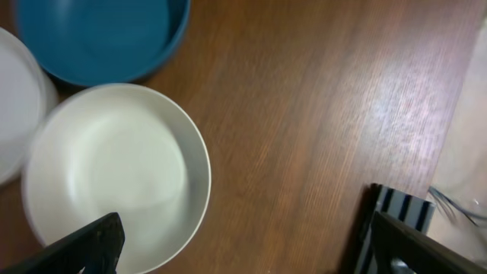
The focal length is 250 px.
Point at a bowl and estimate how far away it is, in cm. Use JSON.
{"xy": [119, 160], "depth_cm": 30.7}
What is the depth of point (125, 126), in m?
0.310
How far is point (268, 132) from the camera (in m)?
0.300
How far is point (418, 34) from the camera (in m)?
0.299
